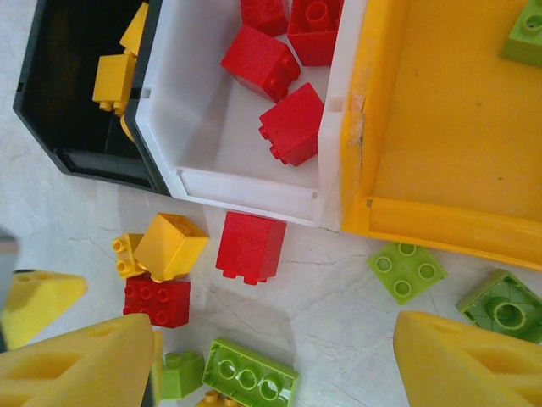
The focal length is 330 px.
(1) If this photo were placed immediately to the left of another photo, would the black bin @ (69, 85) be closer to the join than to this photo's outer edge?
Solution: no
(2) If the left and right halves of the photo were swapped, would the part of the orange-yellow bin @ (364, 127) end up in the right half?
Solution: no
